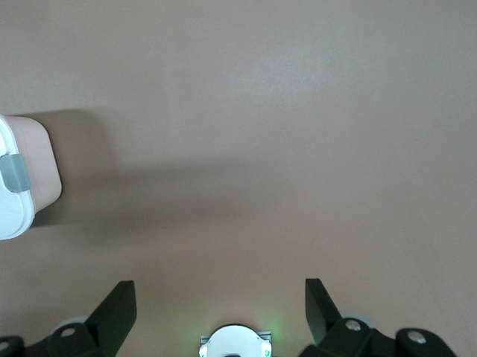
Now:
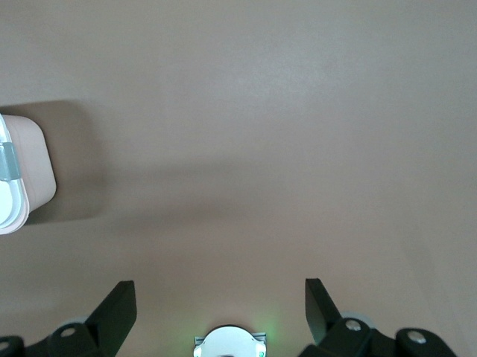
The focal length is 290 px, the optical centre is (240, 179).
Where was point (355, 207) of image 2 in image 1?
[359, 206]
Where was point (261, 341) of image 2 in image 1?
[267, 340]
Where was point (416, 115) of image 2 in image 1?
[421, 112]
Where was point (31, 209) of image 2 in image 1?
[36, 211]
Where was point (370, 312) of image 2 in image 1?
[376, 311]
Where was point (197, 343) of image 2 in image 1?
[202, 342]
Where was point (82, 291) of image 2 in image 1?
[88, 291]
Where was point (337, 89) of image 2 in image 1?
[341, 87]
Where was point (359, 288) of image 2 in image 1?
[365, 286]
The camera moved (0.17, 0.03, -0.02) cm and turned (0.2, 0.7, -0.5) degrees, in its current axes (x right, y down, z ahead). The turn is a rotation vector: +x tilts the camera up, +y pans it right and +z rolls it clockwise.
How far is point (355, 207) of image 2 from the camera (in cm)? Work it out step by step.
In image 1: (359, 206)
Lens distortion: small
Without the rotation = (359, 206) rotated by (-0.2, -0.7, 0.5) degrees = (355, 208)
Shift in y = 208 - 207 = 1 px, too small to triangulate
Depth by eye ≈ 66.6 cm
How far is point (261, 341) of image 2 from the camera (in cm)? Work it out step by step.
In image 1: (267, 340)
Lens distortion: small
Without the rotation = (267, 340) rotated by (-0.2, -0.7, 0.5) degrees = (262, 341)
Shift in x = 262 - 261 = 1 px, too small to triangulate
Depth by eye ≈ 75.1 cm
